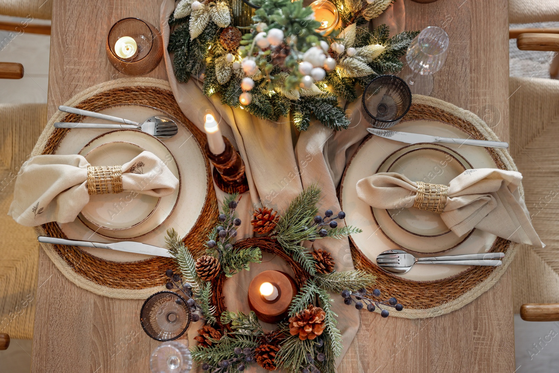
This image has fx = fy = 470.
i need the depth for pixel (397,150)
Approx. 78.9 cm
Estimate depth: the white ceramic dinner plate at (364,213).
Approx. 78.5 cm
Estimate the distance that separates the silver spoon at (409,260) and the white ceramic dinner plate at (364,213).
Approx. 10.3 cm
Range to pixel (226,4)?
Approx. 75.7 cm
From the camera's point of view, is the silver spoon at (409,260) more than 100 cm away?
No
The silver knife at (434,139) and the folded cloth napkin at (461,202): distance?
Approx. 11.6 cm
the depth at the folded cloth napkin at (461,202)?
Approx. 73.6 cm
